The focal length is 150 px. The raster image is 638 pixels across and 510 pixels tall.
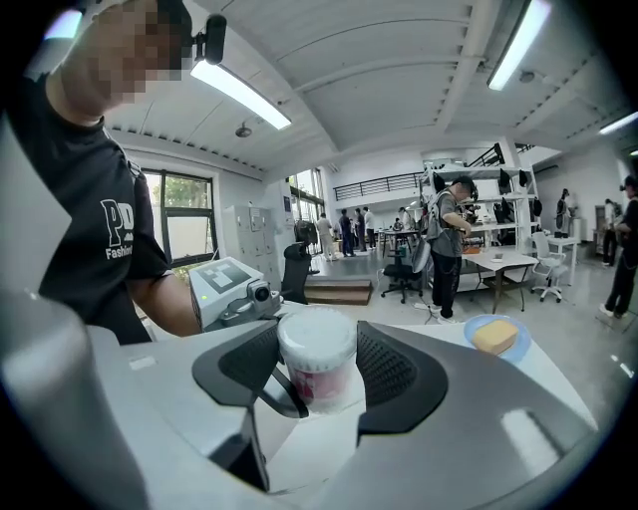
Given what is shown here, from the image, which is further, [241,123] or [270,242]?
[270,242]

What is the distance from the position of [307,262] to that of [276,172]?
8.715ft

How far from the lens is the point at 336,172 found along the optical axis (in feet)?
16.213

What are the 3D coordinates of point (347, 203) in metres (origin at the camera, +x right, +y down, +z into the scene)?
(0.911, -1.520, 4.940)

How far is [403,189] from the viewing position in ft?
13.686

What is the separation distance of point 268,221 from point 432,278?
10.681 feet

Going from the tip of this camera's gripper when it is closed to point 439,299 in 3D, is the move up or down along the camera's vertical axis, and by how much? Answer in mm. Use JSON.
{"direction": "down", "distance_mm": 609}

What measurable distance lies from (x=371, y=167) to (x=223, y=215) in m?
4.398

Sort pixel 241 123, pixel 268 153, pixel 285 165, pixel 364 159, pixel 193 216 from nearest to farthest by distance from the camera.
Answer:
pixel 241 123 → pixel 193 216 → pixel 268 153 → pixel 285 165 → pixel 364 159

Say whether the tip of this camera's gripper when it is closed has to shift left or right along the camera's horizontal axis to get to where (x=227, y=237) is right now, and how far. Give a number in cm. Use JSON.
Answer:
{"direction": "left", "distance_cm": 158.6}

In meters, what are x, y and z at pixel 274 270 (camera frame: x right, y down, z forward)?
(-0.941, 0.452, 2.989)

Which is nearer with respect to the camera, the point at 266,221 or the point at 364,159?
the point at 266,221

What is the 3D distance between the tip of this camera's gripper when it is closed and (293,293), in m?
1.482

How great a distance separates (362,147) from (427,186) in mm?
1345

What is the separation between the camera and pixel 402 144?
85.34 inches

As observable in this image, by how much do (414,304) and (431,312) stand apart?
0.326 m

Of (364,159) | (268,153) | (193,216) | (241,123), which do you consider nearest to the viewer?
(241,123)

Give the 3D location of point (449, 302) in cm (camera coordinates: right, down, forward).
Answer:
(141.7, 59.6, 130.8)

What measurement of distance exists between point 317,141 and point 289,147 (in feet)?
1.767

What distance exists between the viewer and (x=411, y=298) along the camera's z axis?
2107 millimetres

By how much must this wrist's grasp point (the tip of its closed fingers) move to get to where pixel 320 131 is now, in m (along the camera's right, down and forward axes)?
(0.006, -1.798, 1.816)

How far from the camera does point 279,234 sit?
3.422 metres

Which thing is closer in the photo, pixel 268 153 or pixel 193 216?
pixel 193 216

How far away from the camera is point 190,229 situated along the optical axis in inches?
84.36

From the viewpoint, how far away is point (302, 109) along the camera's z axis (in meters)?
1.403

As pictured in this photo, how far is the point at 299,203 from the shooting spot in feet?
16.488

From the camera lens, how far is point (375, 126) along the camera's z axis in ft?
6.670
